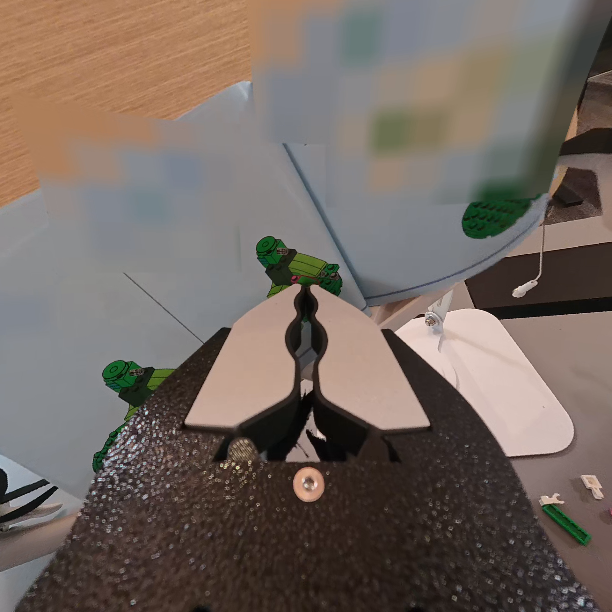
sensor-to-spot at (x=172, y=440) distance:
6.0 cm.
the spot at (x=486, y=387) → the spot at (x=172, y=440) length:
29.5 cm.
distance the spot at (x=565, y=327) to the spot at (x=321, y=259):
31.2 cm.
camera range to the spot at (x=321, y=259):
13.3 cm.
est. distance the spot at (x=494, y=326) to the spot at (x=388, y=305):
22.4 cm.
the spot at (x=565, y=327) camera range:
27.7 cm.
camera depth of the spot at (x=486, y=387):
25.8 cm.
